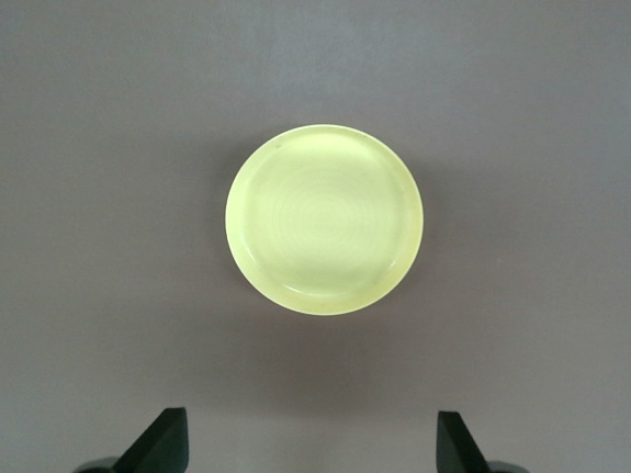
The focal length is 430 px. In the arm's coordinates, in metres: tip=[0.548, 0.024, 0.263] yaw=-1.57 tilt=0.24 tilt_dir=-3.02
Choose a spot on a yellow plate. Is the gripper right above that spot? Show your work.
Yellow plate: pixel (325, 218)
Where the gripper would land: (321, 231)
Error right in the image: about 0.004 m
Error up in the image: about 0.012 m
Image right, in the arm's axes = (cos(yaw), sin(yaw)) = (cos(-1.57), sin(-1.57)) = (0.001, -1.000)
Image up, in the arm's axes = (-sin(yaw), cos(yaw)) = (1.000, 0.001)
Move = error right * image right + error up * image up = 0.004 * (0.001, -1.000) + 0.012 * (1.000, 0.001) = (0.012, -0.004) m
New position = tip + move = (0.548, 0.024) + (0.012, -0.004) = (0.560, 0.020) m
Length of the move = sqrt(0.012^2 + (-0.004)^2) = 0.013 m
Lined up (within 0.02 m)? 0.013 < 0.02, so yes
